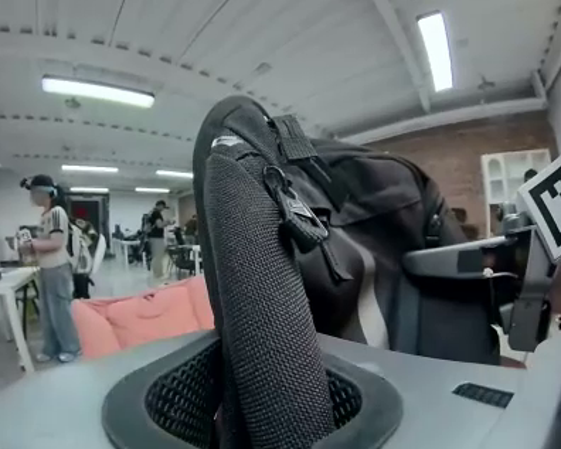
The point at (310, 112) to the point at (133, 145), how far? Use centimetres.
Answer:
Approx. 355 cm
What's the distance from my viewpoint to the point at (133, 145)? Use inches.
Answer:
Approx. 144 in
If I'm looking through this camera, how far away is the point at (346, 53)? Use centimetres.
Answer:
Approx. 195 cm
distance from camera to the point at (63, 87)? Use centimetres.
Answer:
Approx. 120 cm
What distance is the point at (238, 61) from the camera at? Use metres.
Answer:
Approx. 2.00 m
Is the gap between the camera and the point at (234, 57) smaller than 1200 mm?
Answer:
No
